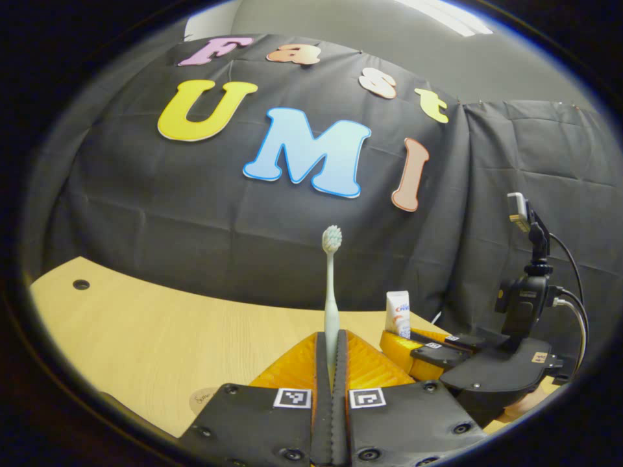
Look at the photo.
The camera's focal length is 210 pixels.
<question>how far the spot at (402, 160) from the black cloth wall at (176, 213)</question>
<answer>I'd say 864 millimetres.</answer>
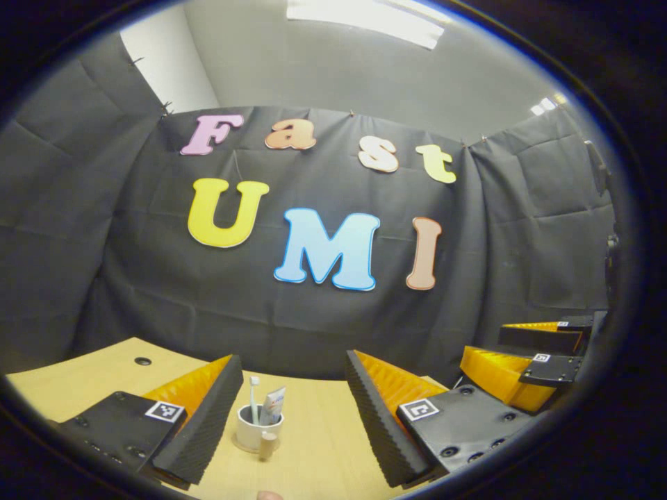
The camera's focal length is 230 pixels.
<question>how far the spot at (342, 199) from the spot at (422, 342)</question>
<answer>I'd say 771 millimetres.</answer>
